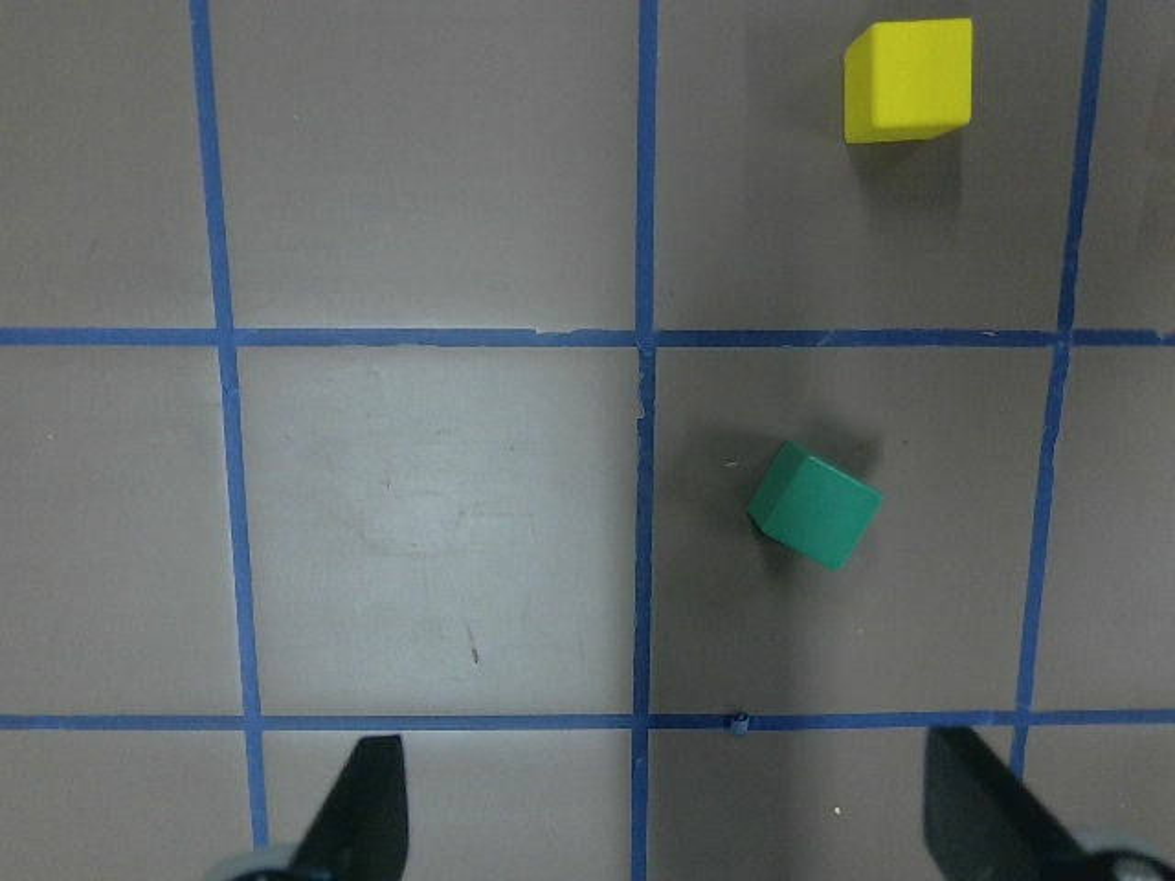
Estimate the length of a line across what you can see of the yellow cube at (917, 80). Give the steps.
Actual size ≈ 6.4 cm
Edges: (845, 80), (972, 80)
Apparent size = 972 - 845 = 127 px
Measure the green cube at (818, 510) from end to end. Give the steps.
Actual size ≈ 6.0 cm
Edges: (765, 479), (860, 535)
Apparent size = sqrt((860 - 765)^2 + (535 - 479)^2) = 110 px
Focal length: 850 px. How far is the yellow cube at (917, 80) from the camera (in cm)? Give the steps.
Distance from the camera = focal length * actual size / apparent size = 850 * 6.4 / 127 = 42.8 cm
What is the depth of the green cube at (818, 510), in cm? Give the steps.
Distance from the camera = focal length * actual size / apparent size = 850 * 6.0 / 110 = 46.4 cm
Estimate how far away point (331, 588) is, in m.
0.51
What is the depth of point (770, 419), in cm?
49.8
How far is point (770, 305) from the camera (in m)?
0.49
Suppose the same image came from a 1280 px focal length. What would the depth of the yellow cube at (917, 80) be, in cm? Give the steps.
Distance from the camera = focal length * actual size / apparent size = 1280 * 6.4 / 127 = 64.5 cm
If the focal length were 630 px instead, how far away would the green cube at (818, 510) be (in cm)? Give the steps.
Distance from the camera = focal length * actual size / apparent size = 630 * 6.0 / 110 = 34.4 cm
